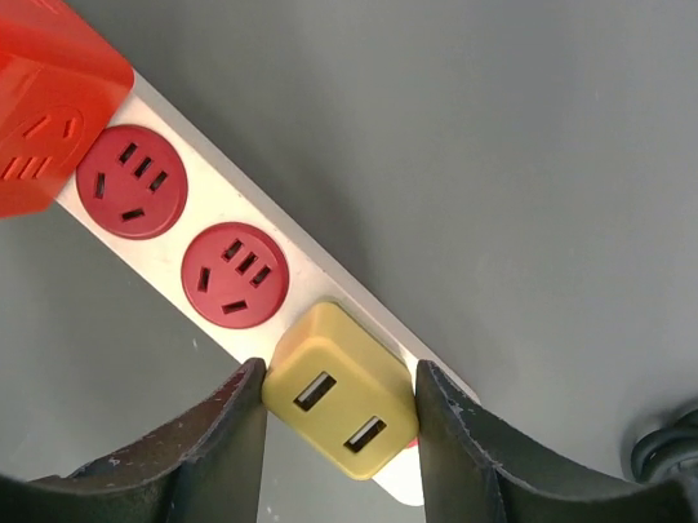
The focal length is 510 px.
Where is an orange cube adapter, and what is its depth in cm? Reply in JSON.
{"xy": [35, 83], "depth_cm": 11.7}
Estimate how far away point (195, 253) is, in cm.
16.4
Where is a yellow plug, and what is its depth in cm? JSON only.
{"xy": [336, 386], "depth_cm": 14.2}
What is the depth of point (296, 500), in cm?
23.2
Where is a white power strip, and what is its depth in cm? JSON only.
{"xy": [223, 194], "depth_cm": 16.2}
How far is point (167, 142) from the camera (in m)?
0.157
